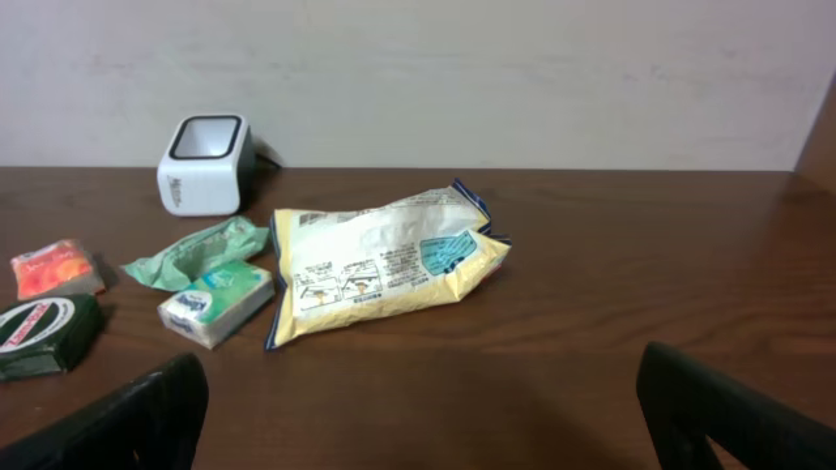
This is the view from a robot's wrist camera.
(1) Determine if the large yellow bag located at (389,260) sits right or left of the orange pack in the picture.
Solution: Right
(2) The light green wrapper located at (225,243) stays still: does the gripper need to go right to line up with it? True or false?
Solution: False
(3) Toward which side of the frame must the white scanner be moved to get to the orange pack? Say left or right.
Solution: Left
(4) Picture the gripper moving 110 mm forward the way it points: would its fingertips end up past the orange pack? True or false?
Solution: False
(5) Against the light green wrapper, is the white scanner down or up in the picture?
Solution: Up
